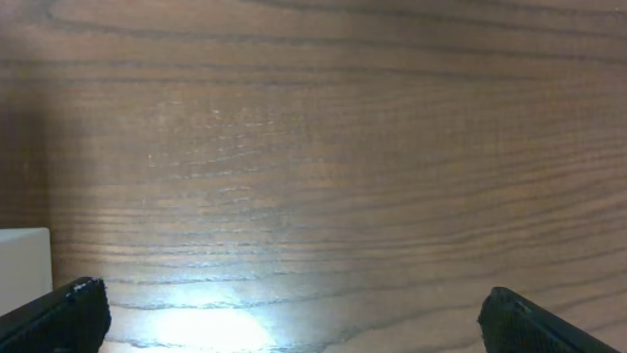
> What is the true 3D distance from the spot at pixel x=28, y=204 to the spot at pixel x=491, y=321?
0.284 m
> How far into the scene is the spot at pixel x=25, y=137, counting from the camera?
0.255 m
> Kindly provide the distance between the spot at pixel x=243, y=188 and the spot at pixel x=7, y=276.
0.144 m
